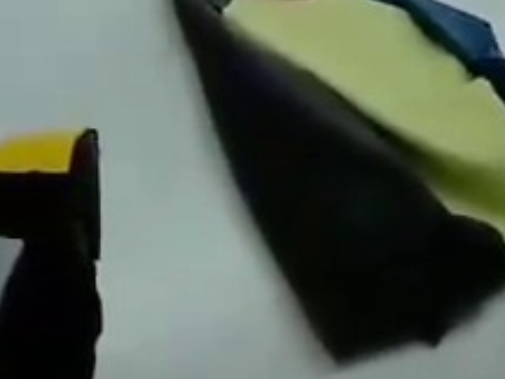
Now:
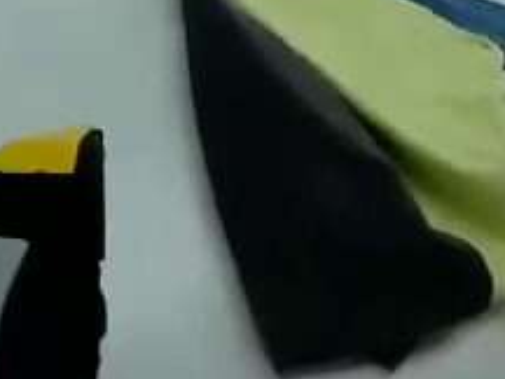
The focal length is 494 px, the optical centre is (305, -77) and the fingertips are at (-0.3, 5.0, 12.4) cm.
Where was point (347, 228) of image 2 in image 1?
[372, 221]
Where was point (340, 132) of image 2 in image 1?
[352, 137]
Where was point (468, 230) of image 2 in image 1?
[485, 212]
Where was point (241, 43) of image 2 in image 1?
[248, 65]
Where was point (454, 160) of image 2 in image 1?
[463, 153]
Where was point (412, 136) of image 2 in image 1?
[419, 134]
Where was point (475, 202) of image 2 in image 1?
[488, 188]
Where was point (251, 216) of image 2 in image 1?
[283, 220]
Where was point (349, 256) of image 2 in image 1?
[378, 246]
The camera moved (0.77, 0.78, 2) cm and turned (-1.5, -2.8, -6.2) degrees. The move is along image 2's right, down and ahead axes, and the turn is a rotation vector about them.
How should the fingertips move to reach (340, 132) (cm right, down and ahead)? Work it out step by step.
Match in image 1: (352, 137)
Lens distortion: large, but it has little effect on this depth
Corrected for the turn = (352, 137) rotated by (1.5, 2.8, 6.2) degrees = (353, 128)
Parallax in x = 353 - 340 = 13 px
Pixels from centre = 353 - 305 = 48 px
Depth = (focal length × move right - pixels from centre × move ahead) / parallax = (494 × 0.77 - 48 × 2) / 13 = (380.38 - 96) / 13 = 284.38 / 13 = 21.9 cm
Right of the camera ≈ 1.6 cm
Down from the camera ≈ 9.8 cm
Offset = (right, down, depth) - fingertips = (1.6, 9.8, 21.9) - (-0.3, 5.0, 12.4) = (1.9, 4.8, 9.5) cm
Would the fingertips close on that exact spot? no
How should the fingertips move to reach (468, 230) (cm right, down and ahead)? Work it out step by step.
Match in image 1: (485, 212)
Lens distortion: too large to triangulate
Depth ≈ 22.2 cm
Right of the camera ≈ 9.0 cm
Down from the camera ≈ 16.8 cm
Offset = (right, down, depth) - fingertips = (9.0, 16.8, 22.2) - (-0.3, 5.0, 12.4) = (9.3, 11.8, 9.8) cm
Would the fingertips close on that exact spot? no
